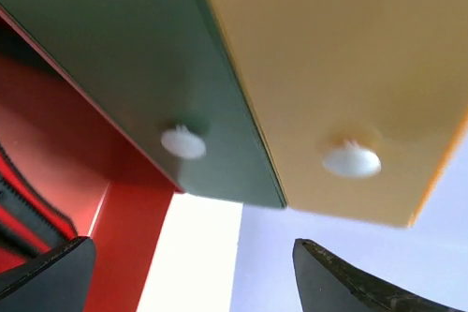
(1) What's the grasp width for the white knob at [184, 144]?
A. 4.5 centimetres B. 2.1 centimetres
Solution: B
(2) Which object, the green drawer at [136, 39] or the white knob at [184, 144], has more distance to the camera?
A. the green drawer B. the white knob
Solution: B
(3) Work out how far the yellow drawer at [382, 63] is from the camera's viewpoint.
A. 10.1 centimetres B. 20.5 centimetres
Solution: A
